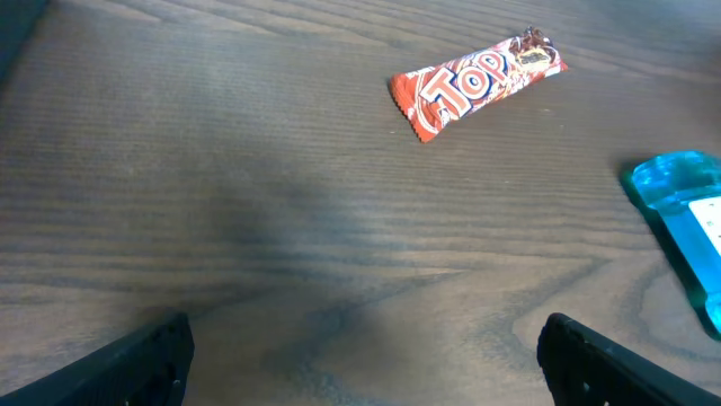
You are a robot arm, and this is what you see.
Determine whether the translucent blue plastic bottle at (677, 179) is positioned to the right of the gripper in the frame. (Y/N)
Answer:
Y
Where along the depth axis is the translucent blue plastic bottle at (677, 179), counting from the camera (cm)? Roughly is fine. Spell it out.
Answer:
twenty-six centimetres
